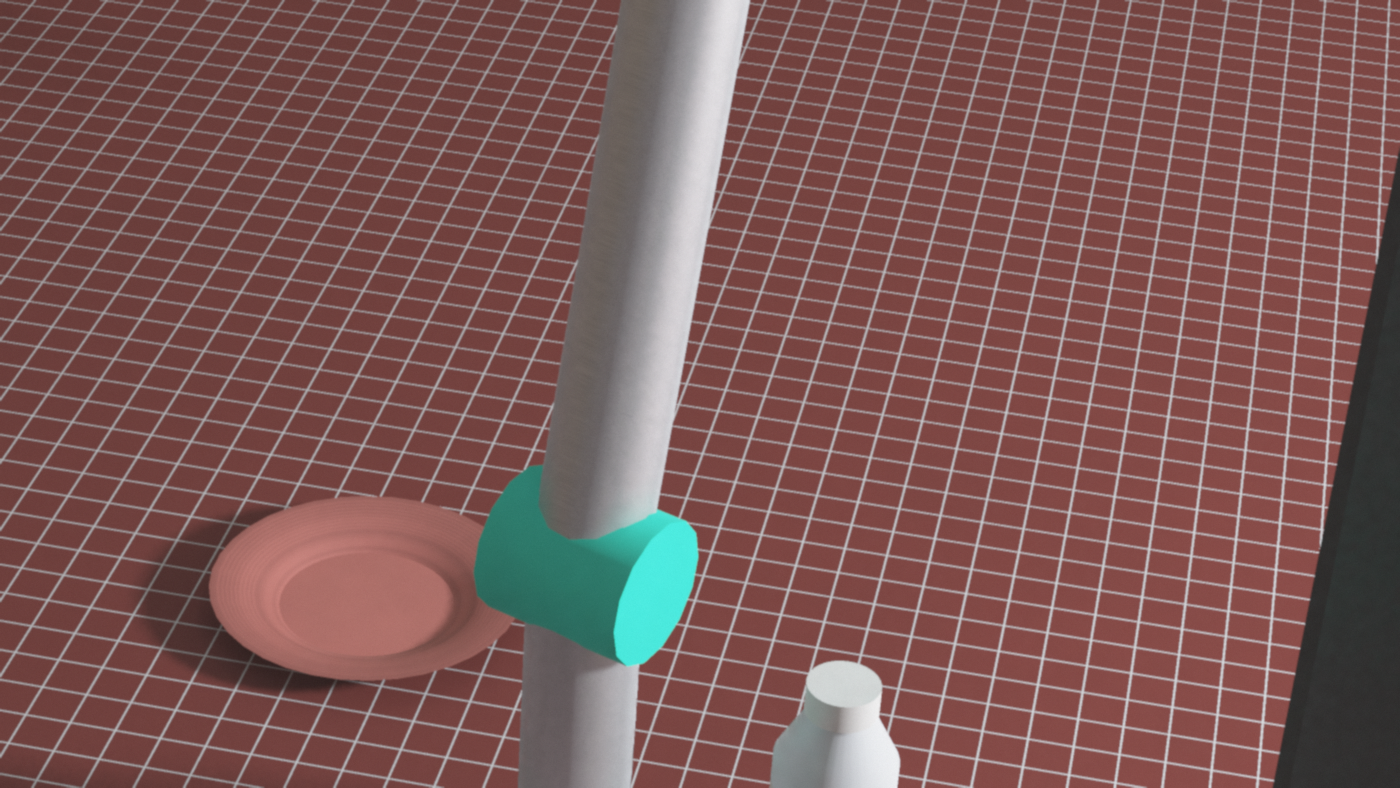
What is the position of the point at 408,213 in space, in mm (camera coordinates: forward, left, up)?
(1856, 163, 101)

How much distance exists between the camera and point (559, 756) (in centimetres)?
130.8

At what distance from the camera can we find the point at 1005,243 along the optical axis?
1869 millimetres

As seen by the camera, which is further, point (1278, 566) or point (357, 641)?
point (1278, 566)

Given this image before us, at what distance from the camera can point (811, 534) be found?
1.62 meters

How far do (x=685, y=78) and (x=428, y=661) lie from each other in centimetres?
40.0

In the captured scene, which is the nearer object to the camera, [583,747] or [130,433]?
[583,747]

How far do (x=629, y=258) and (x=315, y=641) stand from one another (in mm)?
372

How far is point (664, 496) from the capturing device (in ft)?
5.37

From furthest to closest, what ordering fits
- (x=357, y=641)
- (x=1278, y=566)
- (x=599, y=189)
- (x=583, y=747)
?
(x=1278, y=566) > (x=357, y=641) > (x=583, y=747) > (x=599, y=189)

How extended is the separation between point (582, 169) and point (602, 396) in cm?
69.0

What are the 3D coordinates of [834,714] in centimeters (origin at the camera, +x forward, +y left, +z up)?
(130.7, -5.3, -12.6)

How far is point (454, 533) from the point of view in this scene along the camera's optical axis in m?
1.58

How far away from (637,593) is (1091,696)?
340mm

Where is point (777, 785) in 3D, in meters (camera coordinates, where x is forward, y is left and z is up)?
(1.332, -0.031, -0.157)

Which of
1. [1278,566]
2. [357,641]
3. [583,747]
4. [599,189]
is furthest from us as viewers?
[1278,566]

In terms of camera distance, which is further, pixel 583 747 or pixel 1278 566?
pixel 1278 566

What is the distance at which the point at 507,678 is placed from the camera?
1505 millimetres

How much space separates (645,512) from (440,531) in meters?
0.33

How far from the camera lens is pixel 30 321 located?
1.74 m

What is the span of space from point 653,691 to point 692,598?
7.5 centimetres

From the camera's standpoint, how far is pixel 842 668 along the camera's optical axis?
1326 millimetres

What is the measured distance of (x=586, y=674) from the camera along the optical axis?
1285 mm
